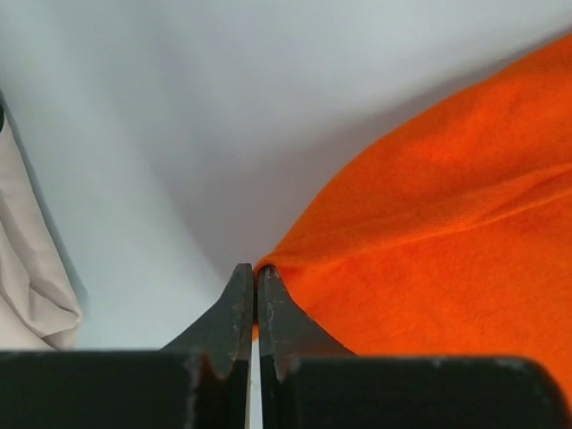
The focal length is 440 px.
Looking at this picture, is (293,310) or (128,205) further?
(128,205)

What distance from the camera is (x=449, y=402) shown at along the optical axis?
0.108ft

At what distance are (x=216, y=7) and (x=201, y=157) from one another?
0.234ft

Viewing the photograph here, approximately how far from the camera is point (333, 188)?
21.4 cm

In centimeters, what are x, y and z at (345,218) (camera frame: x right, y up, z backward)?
(2.8, -0.2, -21.3)

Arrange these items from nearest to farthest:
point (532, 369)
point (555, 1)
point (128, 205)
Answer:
point (532, 369)
point (555, 1)
point (128, 205)

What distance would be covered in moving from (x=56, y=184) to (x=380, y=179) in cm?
18.3

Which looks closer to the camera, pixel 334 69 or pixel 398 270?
pixel 334 69

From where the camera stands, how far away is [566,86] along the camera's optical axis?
0.19m

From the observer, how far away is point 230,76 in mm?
212

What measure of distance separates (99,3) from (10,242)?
5.25 inches

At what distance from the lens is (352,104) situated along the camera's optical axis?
207mm

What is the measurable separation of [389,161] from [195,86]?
10.0cm

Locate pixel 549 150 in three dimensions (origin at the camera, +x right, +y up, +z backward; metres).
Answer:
(0.113, 0.028, -0.196)

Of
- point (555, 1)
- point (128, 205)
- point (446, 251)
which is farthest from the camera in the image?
point (128, 205)

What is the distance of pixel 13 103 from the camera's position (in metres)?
0.24

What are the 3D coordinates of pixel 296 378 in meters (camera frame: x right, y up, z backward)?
(0.001, -0.013, -0.035)

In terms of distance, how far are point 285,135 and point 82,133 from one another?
4.43 inches

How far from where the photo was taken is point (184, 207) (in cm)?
24.1

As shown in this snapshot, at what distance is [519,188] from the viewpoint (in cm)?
20.0

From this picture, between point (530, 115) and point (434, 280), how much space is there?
87 millimetres

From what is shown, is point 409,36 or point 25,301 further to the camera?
point 25,301

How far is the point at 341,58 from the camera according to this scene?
201 mm
